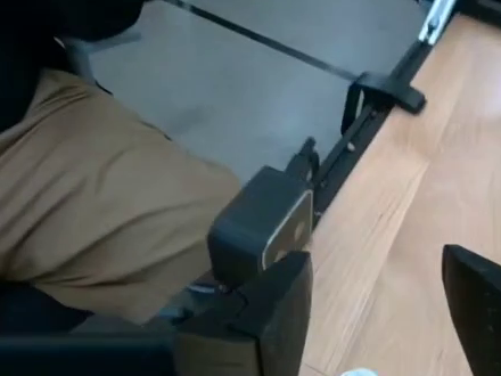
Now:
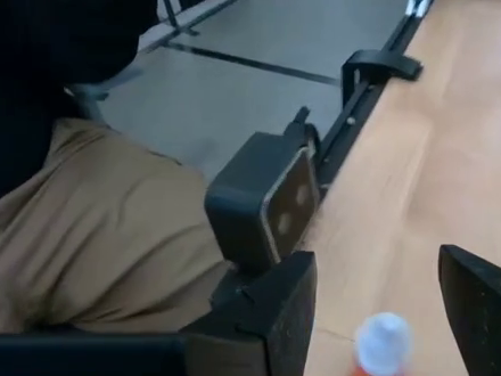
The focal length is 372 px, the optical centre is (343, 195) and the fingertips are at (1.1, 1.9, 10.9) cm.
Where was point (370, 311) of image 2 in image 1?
[347, 363]
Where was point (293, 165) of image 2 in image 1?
[298, 209]
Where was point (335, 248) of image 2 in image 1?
[320, 280]
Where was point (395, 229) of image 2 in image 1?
[379, 268]
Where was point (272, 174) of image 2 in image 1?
[276, 218]
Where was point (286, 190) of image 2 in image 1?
[286, 232]
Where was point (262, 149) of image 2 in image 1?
[267, 188]
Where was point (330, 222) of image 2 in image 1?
[319, 251]
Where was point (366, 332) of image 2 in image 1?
out of view
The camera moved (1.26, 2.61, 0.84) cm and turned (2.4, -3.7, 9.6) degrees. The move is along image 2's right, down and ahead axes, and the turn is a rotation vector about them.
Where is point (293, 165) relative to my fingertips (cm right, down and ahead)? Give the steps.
In image 1: (298, 209)
Lens distortion: small
Without the rotation = (298, 209) rotated by (-2.4, 3.7, -9.6) degrees = (326, 230)
Parallax in y = 230 − 165 = 65 px
Pixels from centre = 230 − 195 = 35 px
Depth = (focal length × move down − pixels from centre × move ahead) ÷ parallax = (372 × 2.61 − 35 × 0.84) ÷ 65 = (970.92 − 29.4) ÷ 65 = 941.52 ÷ 65 = 14.5 cm
Right of the camera = (x − centre x) × depth ÷ focal length = (293 − 343) × 14.5 ÷ 372 = -1.9 cm
Down from the camera = (y − centre y) × depth ÷ focal length = (165 − 195) × 14.5 ÷ 372 = -1.2 cm
From the fingertips = (right, down, depth) − fingertips = (-1.9, -1.2, 14.5) − (1.1, 1.9, 10.9) = (-3.0, -3.1, 3.6) cm
Would closing now pinch that exact spot? no
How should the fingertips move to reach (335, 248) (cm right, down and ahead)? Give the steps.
In image 1: (320, 280)
Lens distortion: small
Without the rotation = (320, 280) rotated by (-2.4, 3.7, -9.6) degrees = (360, 297)
Parallax in y = 297 − 248 = 49 px
Pixels from centre = 297 − 195 = 102 px
Depth = (focal length × move down − pixels from centre × move ahead) ÷ parallax = (372 × 2.61 − 102 × 0.84) ÷ 49 = (970.92 − 85.68) ÷ 49 = 885.24 ÷ 49 = 18.1 cm
Right of the camera = (x − centre x) × depth ÷ focal length = (335 − 343) × 18.1 ÷ 372 = -0.4 cm
Down from the camera = (y − centre y) × depth ÷ focal length = (248 − 195) × 18.1 ÷ 372 = 2.6 cm
From the fingertips = (right, down, depth) − fingertips = (-0.4, 2.6, 18.1) − (1.1, 1.9, 10.9) = (-1.5, 0.7, 7.2) cm
Would closing now pinch that exact spot? no
